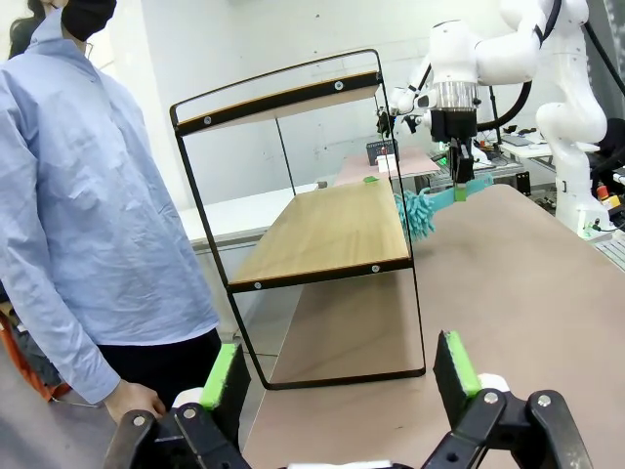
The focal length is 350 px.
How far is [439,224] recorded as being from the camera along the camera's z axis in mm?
834

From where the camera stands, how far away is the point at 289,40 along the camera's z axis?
10.400ft

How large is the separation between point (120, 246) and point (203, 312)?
22.0cm

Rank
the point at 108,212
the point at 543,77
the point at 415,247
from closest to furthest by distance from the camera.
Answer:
the point at 108,212 < the point at 415,247 < the point at 543,77

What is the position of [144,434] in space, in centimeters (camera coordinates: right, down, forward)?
(-5.0, 5.7, 8.5)

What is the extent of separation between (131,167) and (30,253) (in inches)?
9.27

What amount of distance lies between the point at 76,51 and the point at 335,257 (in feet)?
1.905

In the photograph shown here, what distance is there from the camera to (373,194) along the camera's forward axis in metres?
0.599

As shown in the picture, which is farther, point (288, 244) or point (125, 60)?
point (125, 60)

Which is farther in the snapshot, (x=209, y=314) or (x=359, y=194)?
(x=209, y=314)

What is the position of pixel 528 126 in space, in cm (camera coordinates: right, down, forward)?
(236.4, -124.2, 323.1)

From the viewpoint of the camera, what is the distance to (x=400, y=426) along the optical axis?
33.3 centimetres

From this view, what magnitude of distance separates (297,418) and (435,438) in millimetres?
160

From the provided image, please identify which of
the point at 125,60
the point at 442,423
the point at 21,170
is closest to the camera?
the point at 442,423

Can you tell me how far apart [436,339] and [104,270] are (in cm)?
50.9

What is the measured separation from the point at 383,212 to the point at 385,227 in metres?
0.063

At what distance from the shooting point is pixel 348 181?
2036 mm

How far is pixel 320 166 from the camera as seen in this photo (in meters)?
3.731

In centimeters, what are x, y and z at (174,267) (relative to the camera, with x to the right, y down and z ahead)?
(-25.0, 4.9, 60.3)

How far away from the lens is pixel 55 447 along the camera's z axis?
1478 millimetres

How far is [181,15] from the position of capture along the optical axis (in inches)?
80.11

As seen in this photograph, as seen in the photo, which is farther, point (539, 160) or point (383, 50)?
point (383, 50)

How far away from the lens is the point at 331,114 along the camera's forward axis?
11.538 ft
